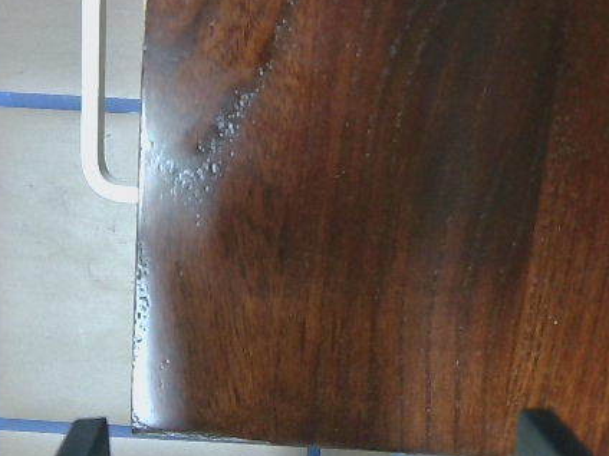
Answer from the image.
How big is the depth gap between the spot at x=32, y=167 and the handle at pixel x=96, y=59?
(1) 14.2 cm
(2) 31.3 cm
(3) 151.2 cm
(4) 68.7 cm
1

What's the depth of the spot at x=447, y=208 in this frame?
(1) 11.7 cm
(2) 24.9 cm
2

What depth would a depth sensor at the camera report for the spot at x=144, y=108?
(1) 5.5 cm
(2) 8.9 cm
(3) 14.4 cm
(4) 23.3 cm
4

What's the range from the camera to the spot at x=447, y=211?
(1) 24.9 cm
(2) 48.8 cm
1

farther from camera: the spot at x=63, y=215 than the spot at x=539, y=81?
(1) Yes
(2) No
1

Estimate depth: the spot at x=428, y=410.
(1) 13.5 cm
(2) 27.0 cm
2

